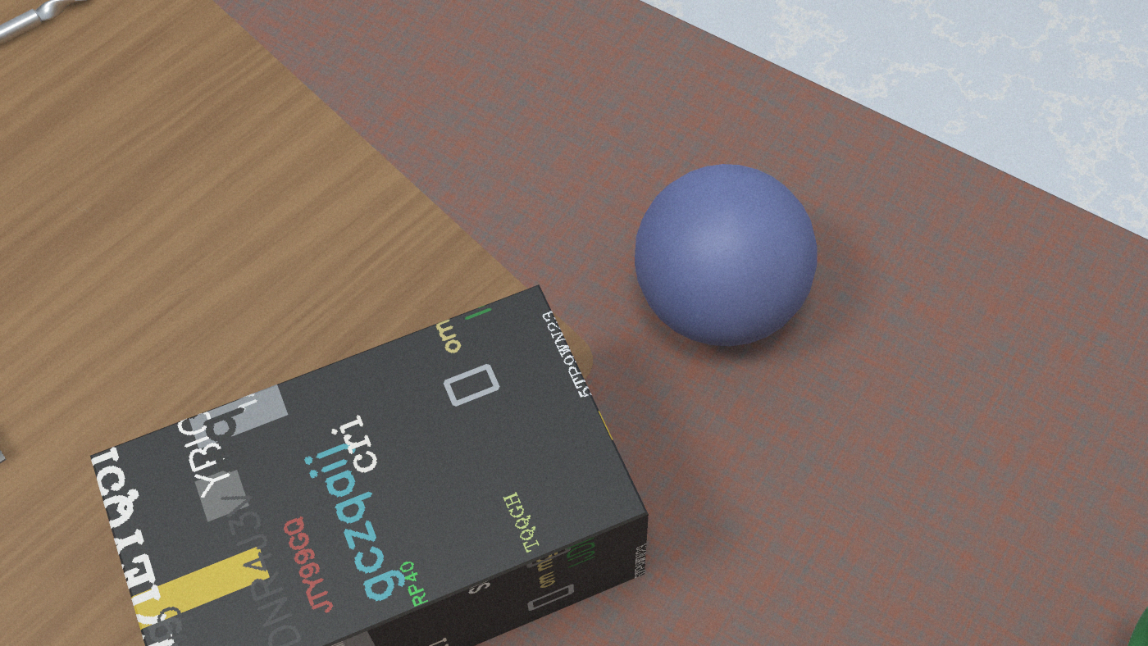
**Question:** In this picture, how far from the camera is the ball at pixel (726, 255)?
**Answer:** around 501 millimetres

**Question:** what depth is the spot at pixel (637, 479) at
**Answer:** around 530 millimetres

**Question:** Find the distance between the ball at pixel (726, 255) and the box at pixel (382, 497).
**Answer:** around 143 millimetres

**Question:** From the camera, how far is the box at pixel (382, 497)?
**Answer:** around 462 millimetres

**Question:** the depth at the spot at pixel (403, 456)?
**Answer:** around 468 millimetres

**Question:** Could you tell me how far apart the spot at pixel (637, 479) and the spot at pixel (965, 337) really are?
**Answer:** around 138 millimetres

